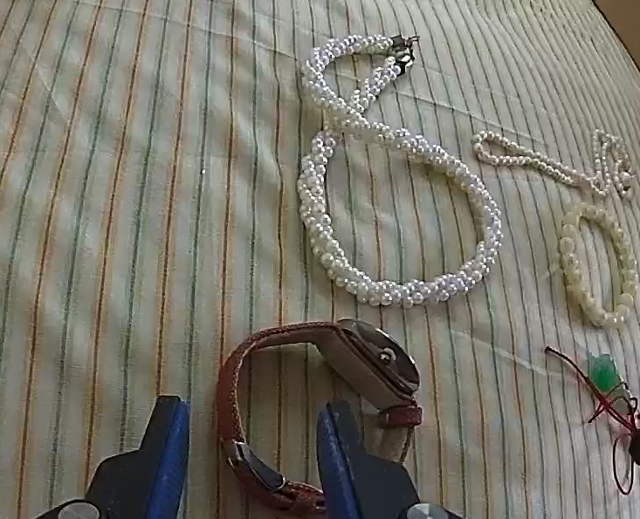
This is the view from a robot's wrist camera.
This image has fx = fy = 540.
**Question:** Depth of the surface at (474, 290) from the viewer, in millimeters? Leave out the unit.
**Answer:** 202

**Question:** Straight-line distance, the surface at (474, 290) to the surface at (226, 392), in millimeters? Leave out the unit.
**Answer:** 107

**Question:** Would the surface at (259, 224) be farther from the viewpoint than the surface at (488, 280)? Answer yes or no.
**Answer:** no

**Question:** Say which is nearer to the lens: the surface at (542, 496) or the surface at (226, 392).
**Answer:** surface at (226, 392)

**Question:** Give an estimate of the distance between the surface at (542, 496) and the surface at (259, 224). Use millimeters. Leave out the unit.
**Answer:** 145

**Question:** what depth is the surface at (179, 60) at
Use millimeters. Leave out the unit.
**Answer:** 191

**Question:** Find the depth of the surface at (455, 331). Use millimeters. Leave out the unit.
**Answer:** 191

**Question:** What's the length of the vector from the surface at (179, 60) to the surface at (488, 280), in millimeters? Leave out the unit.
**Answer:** 147

